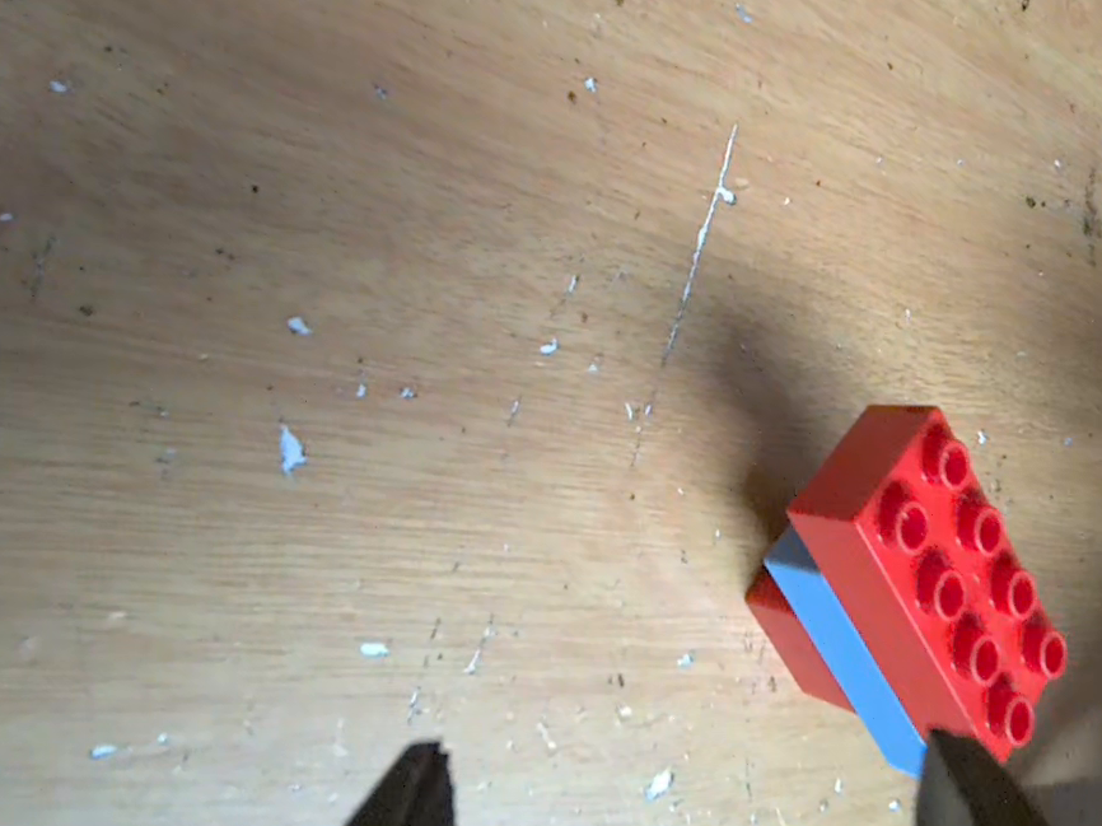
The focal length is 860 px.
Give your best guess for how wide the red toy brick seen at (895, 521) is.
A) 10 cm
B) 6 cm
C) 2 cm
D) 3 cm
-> D
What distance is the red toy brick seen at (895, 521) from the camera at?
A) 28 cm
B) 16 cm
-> B
